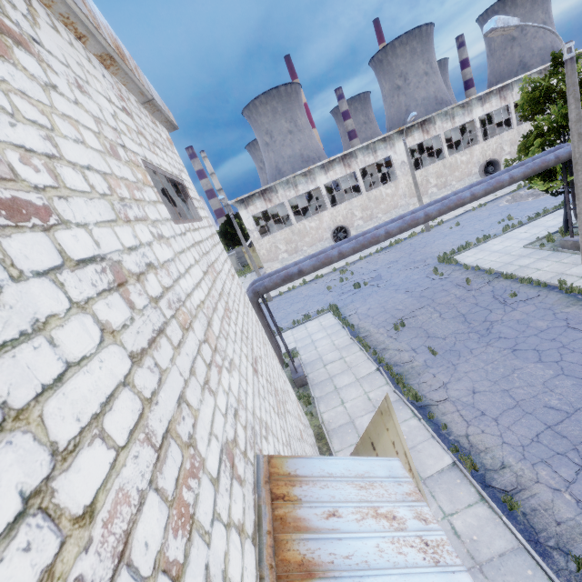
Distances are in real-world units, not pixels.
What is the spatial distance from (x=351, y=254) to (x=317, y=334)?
23.0 ft

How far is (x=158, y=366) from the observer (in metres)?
2.31

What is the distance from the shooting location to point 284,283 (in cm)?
1247

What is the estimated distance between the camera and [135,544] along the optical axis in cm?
140

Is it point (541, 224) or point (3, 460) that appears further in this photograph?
point (541, 224)

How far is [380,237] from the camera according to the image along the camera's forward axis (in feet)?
41.0

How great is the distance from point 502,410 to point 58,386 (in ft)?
36.0

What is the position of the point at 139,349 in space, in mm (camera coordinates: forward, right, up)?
(2148, -1118, -433)

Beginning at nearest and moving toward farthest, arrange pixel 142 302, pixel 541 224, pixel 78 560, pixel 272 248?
pixel 78 560 < pixel 142 302 < pixel 541 224 < pixel 272 248

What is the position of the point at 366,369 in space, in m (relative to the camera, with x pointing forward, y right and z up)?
(12.97, 3.34, -3.51)

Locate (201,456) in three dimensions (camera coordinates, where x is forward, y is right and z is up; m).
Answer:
(2.35, -0.72, -1.33)

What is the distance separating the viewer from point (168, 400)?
7.33 ft

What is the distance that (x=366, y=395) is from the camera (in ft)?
38.1

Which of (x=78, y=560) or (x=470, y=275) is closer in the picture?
(x=78, y=560)

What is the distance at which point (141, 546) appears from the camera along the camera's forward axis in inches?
56.4

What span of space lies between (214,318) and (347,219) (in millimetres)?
29360

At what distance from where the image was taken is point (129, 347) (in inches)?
80.3

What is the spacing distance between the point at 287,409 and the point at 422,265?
17364 millimetres

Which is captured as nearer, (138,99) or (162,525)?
(162,525)

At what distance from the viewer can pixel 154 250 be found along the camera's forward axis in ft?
10.7

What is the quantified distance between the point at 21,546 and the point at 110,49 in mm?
5765

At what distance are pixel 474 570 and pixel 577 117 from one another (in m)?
12.8

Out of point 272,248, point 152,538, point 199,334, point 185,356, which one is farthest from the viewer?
point 272,248
